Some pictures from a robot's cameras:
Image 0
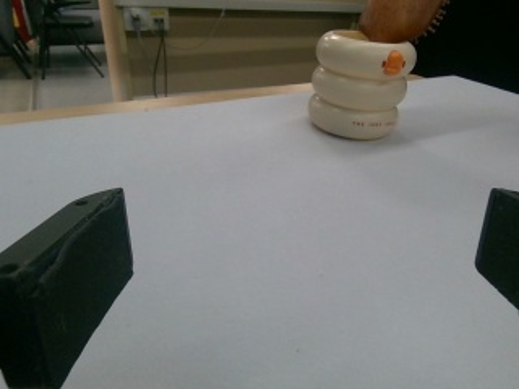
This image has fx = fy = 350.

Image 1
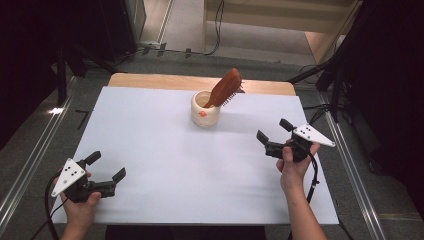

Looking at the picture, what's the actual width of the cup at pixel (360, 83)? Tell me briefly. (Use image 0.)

About 3.8 in across.

